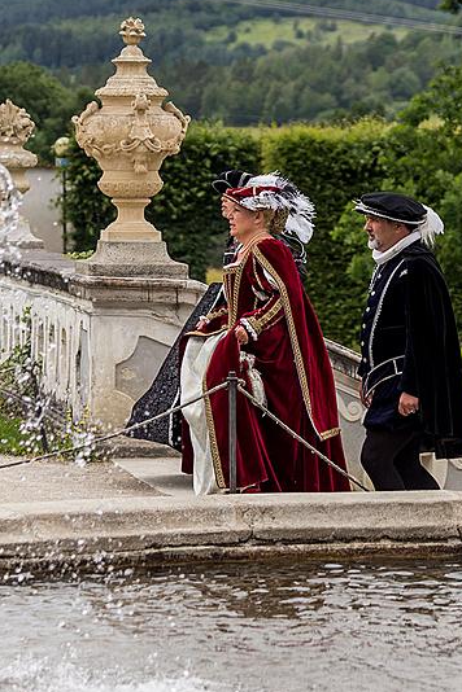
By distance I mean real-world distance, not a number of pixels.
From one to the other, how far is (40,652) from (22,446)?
230 inches

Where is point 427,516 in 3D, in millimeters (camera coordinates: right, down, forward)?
(664, 577, 8263)

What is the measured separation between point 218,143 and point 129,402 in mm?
15088

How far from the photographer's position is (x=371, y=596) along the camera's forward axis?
7.59 m

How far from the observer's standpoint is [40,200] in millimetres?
29034

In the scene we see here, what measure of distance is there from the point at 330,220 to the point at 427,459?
49.4ft

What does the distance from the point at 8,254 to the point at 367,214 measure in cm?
667

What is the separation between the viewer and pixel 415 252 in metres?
9.44

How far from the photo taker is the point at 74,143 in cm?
2501

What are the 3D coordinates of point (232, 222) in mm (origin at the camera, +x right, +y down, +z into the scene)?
(8, -498, 9838)

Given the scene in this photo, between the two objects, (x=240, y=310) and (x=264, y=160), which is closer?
(x=240, y=310)

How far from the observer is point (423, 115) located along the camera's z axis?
19.3 meters

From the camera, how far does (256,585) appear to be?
25.3 feet

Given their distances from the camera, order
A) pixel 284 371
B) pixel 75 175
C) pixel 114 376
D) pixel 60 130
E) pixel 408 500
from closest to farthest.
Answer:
1. pixel 408 500
2. pixel 284 371
3. pixel 114 376
4. pixel 75 175
5. pixel 60 130

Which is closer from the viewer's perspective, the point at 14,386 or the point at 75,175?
the point at 14,386

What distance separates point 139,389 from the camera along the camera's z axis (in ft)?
39.0

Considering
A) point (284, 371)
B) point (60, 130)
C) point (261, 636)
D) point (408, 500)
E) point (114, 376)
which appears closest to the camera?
point (261, 636)

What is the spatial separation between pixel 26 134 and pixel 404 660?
10851 mm

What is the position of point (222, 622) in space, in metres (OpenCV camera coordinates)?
(-0.02, 0.81, 7.16)

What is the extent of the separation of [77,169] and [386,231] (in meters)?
16.2

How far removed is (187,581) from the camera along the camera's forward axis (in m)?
7.75

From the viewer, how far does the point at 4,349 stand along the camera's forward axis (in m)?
15.1

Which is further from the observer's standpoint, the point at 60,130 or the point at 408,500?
the point at 60,130
